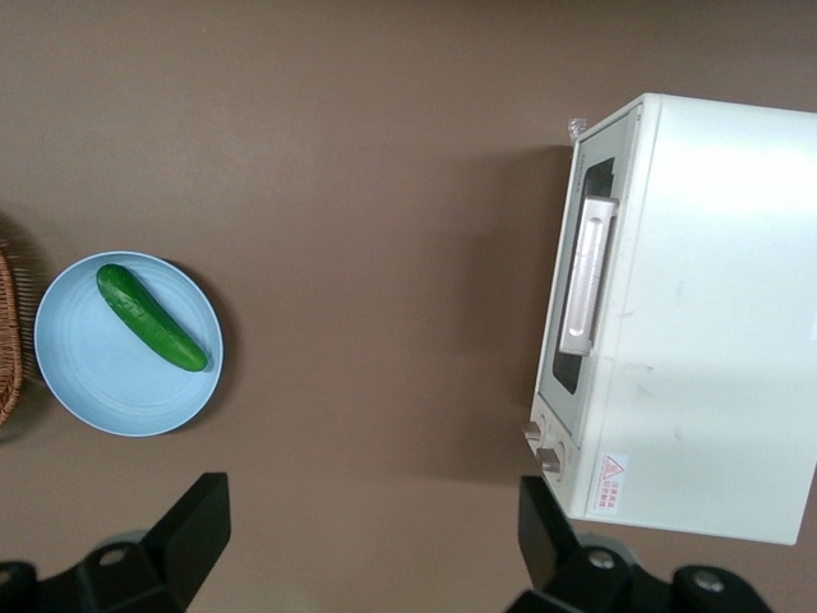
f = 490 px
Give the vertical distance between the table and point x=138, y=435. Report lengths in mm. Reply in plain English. Its height is 26 mm.
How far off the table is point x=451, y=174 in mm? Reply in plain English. Its height is 0 mm.
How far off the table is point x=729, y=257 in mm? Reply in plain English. Its height is 215 mm.
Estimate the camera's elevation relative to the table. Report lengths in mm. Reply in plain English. The camera is at 601 mm.
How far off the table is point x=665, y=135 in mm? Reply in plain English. It's 213 mm up.
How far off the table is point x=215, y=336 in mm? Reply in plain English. It's 16 mm up.
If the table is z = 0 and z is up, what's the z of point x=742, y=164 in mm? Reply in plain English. Its height is 215 mm.
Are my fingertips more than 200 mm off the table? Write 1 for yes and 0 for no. 1
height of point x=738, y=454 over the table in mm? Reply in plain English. Its height is 213 mm.
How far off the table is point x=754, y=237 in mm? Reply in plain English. It's 216 mm up.
